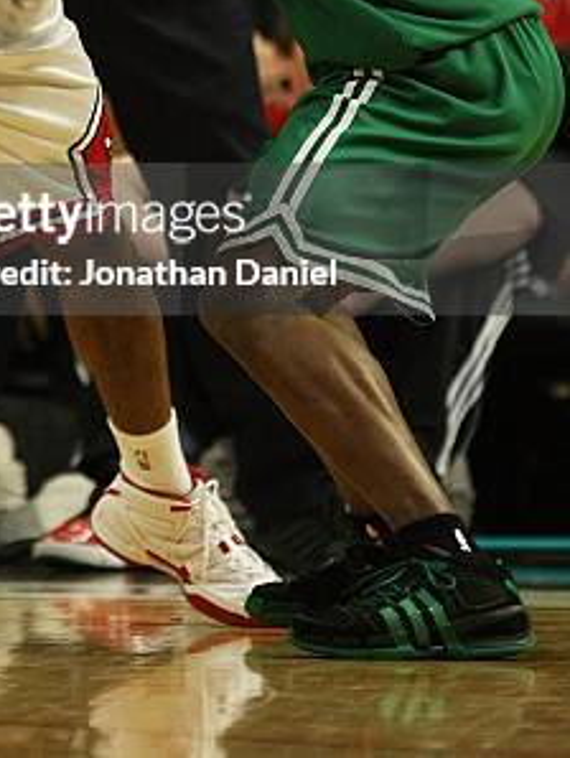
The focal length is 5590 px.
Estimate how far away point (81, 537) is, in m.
13.656
